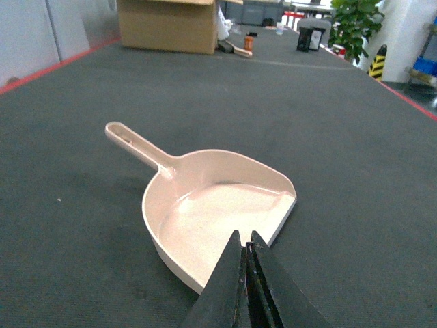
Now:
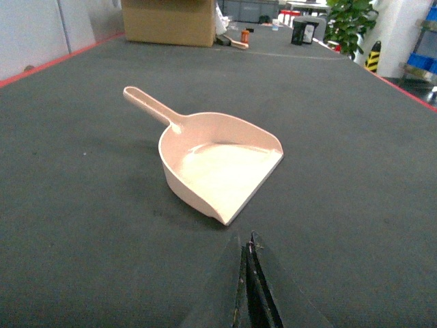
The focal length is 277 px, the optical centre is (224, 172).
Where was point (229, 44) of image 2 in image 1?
[231, 51]
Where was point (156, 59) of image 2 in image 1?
[153, 69]
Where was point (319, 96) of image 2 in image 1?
[330, 115]
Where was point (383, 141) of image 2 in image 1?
[408, 178]
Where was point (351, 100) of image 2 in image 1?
[367, 121]
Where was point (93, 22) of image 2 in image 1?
[87, 27]
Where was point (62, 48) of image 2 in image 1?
[52, 57]
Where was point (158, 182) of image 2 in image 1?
[144, 243]
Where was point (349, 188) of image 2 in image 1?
[376, 249]
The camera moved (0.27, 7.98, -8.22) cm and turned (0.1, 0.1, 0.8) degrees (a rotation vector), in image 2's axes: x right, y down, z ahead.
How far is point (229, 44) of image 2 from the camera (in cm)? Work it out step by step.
In image 1: (231, 51)
Lens distortion: small
Corrected for the turn = (231, 51) rotated by (-0.1, -0.1, -0.8) degrees = (229, 51)
Disparity in y = 51 − 44 = 7 px, too small to triangulate
Depth ≈ 156.6 cm
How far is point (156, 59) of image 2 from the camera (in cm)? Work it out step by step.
In image 1: (153, 69)
Lens distortion: small
Corrected for the turn = (153, 69) rotated by (-0.1, -0.1, -0.8) degrees = (151, 71)
Disparity in y = 71 − 59 = 12 px
Pixels from centre = 71 − 172 = -101 px
Depth = (focal length × move down − pixels from centre × move ahead) / disparity = (277 × 7.98 − (-101) × (-8.22)) / 12 = (2210.46 − 830.22) / 12 = 1380.24 / 12 = 115.0 cm
